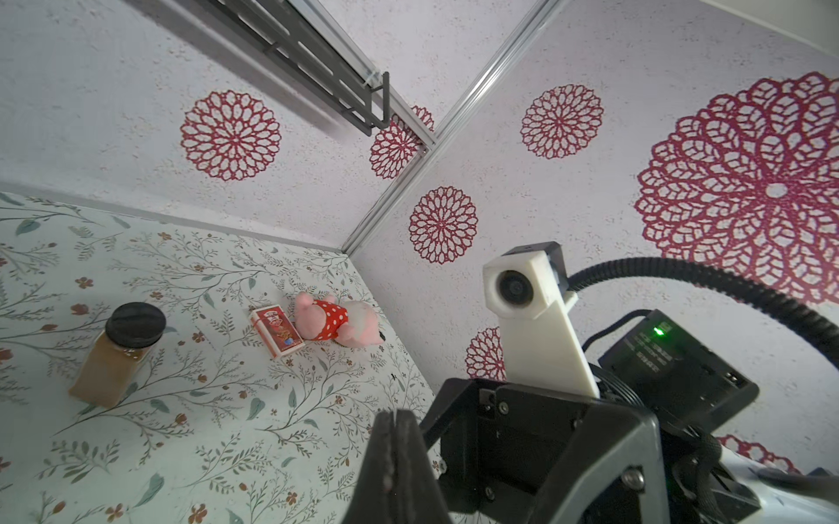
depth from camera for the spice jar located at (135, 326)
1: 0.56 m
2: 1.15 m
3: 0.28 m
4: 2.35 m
3
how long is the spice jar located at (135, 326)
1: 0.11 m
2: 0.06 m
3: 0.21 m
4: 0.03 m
1
